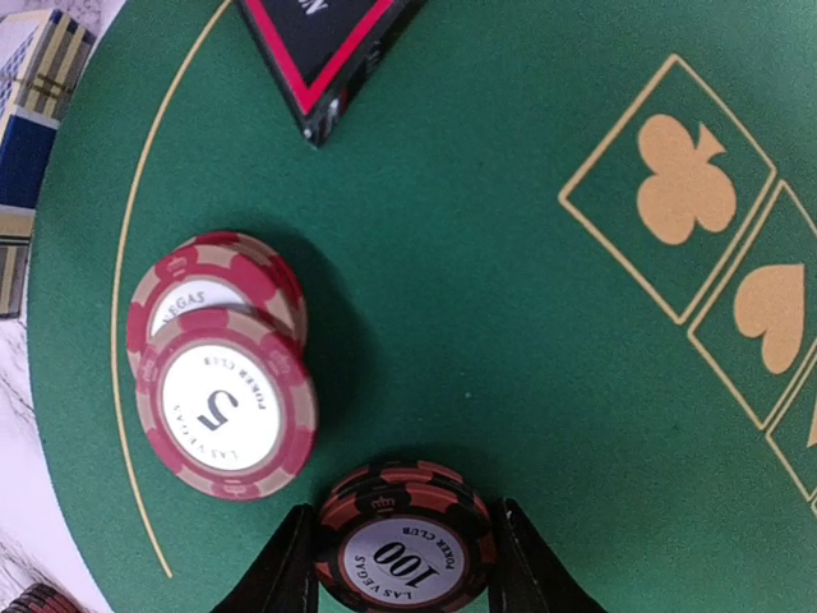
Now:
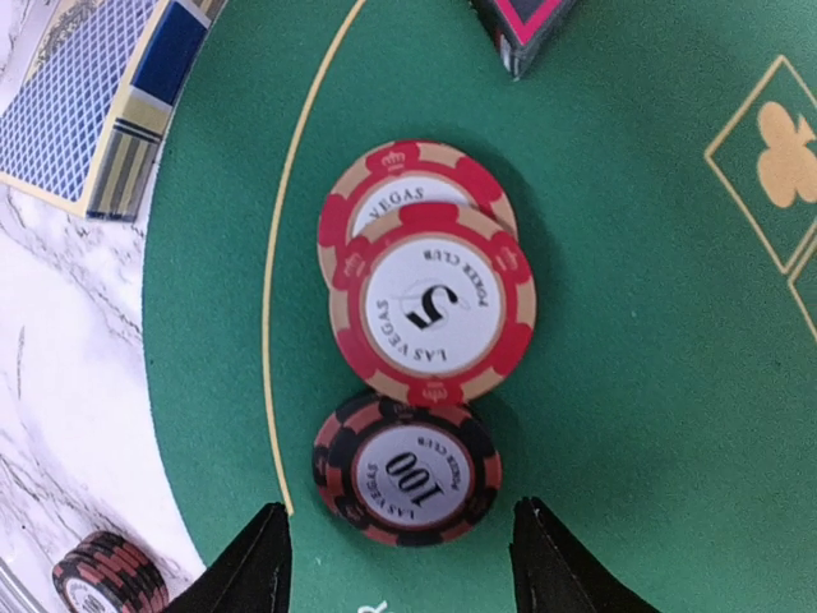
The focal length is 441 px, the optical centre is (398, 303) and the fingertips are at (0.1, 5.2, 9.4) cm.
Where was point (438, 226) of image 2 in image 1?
[213, 332]
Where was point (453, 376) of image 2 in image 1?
[247, 474]
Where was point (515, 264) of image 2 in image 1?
[286, 368]
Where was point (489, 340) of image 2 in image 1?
[273, 442]
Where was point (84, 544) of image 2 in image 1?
[24, 595]
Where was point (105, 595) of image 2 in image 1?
out of view
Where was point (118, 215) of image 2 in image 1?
[2, 314]
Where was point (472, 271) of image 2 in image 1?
[248, 376]
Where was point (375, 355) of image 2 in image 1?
[179, 453]
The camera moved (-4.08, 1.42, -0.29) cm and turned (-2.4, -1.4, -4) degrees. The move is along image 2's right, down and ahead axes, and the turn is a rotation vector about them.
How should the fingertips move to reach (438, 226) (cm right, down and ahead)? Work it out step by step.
Match in image 1: (213, 332)
Lens distortion: small
Corrected for the turn = (213, 332) rotated by (2.4, 1.4, 4) degrees = (225, 301)
Shift in x = 225 - 438 = -213 px
Pixels from centre = 225 - 398 = -173 px
Depth = (focal length · move right - pixels from centre · move ahead) / shift = (441 · (-4.08) - (-173) · (-0.29)) / (-213) = (-1799.28 - 50.17) / (-213) = -1849.45 / (-213) = 8.7 cm
Right of the camera = (x - centre x) · depth / focal length = (438 - 398) · 8.7 / 441 = 0.8 cm
Down from the camera = (y - centre y) · depth / focal length = (226 - 303) · 8.7 / 441 = -1.5 cm
From the fingertips = (right, down, depth) - fingertips = (0.8, -1.5, 8.7) - (0.1, 5.2, 9.4) = (0.7, -6.7, -0.7) cm
Between the fingers? no
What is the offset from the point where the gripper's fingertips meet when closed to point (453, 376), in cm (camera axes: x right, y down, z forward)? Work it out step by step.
Match in image 1: (247, 474)
Lens distortion: large, but it mostly cancels out here
Corrected for the turn = (247, 474) rotated by (2.4, 1.4, 4) degrees = (250, 442)
Shift in x = 250 - 453 = -203 px
Pixels from centre = 250 - 398 = -148 px
Depth = (focal length · move right - pixels from centre · move ahead) / shift = (441 · (-4.08) - (-148) · (-0.29)) / (-203) = (-1799.28 - 42.92) / (-203) = -1842.2 / (-203) = 9.1 cm
Right of the camera = (x - centre x) · depth / focal length = (453 - 398) · 9.1 / 441 = 1.1 cm
Down from the camera = (y - centre y) · depth / focal length = (376 - 303) · 9.1 / 441 = 1.5 cm
From the fingertips = (right, down, depth) - fingertips = (1.1, 1.5, 9.1) - (0.1, 5.2, 9.4) = (1.0, -3.7, -0.3) cm
Between the fingers? no
